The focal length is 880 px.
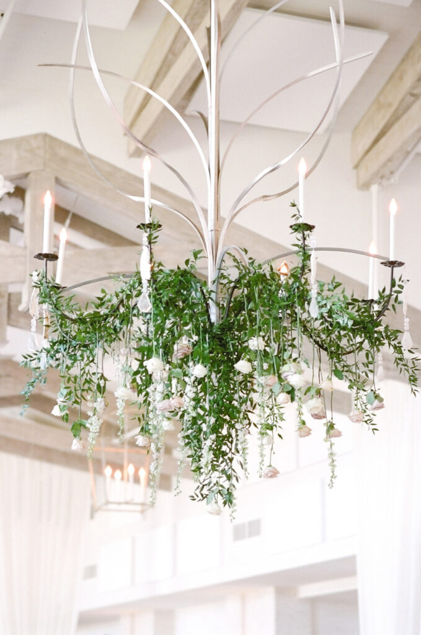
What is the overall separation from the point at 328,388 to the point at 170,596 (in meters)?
9.21

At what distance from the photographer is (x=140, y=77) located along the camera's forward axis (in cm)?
466

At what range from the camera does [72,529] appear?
1096cm

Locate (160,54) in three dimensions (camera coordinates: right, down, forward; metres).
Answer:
(-0.25, -1.30, 4.37)

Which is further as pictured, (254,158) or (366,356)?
(254,158)

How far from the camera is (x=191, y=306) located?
7.04 feet

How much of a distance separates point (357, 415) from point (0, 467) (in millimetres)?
8945

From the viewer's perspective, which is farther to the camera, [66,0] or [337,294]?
[66,0]

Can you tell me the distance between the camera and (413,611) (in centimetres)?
531

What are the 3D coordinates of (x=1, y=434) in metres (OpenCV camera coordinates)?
(-2.35, 1.32, 9.96)

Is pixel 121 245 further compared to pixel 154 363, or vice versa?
pixel 121 245

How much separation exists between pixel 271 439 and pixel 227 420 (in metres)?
0.12

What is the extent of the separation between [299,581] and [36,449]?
359 centimetres

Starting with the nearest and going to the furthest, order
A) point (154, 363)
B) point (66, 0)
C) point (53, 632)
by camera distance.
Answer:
point (154, 363) < point (66, 0) < point (53, 632)

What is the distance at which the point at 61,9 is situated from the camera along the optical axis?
4121 millimetres

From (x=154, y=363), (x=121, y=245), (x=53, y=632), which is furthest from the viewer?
(x=53, y=632)

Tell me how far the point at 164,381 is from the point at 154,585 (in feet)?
30.2

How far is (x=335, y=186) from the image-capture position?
4875mm

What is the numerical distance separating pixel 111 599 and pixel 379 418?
23.4 feet

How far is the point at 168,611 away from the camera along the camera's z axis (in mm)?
12227

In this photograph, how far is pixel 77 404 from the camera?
232cm

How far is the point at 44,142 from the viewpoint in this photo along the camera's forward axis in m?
4.69

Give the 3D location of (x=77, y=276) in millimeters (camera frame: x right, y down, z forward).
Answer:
(-708, -217, 4723)
